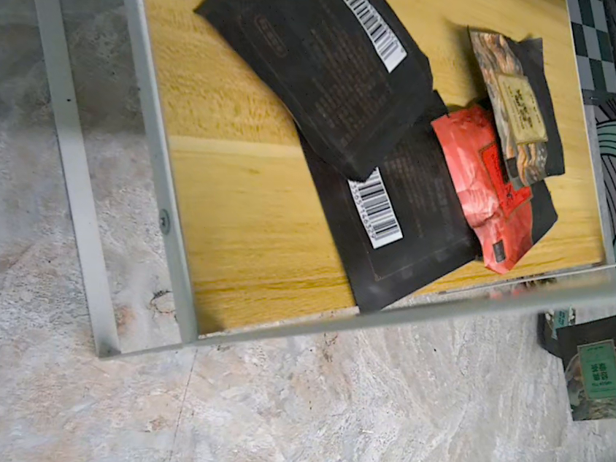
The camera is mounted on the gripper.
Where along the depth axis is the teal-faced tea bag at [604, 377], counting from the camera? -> 504 mm
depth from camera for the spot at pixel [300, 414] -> 346 mm
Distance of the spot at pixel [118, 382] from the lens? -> 294 mm
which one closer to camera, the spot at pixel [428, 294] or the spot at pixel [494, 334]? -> the spot at pixel [428, 294]
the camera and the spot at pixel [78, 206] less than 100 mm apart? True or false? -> false
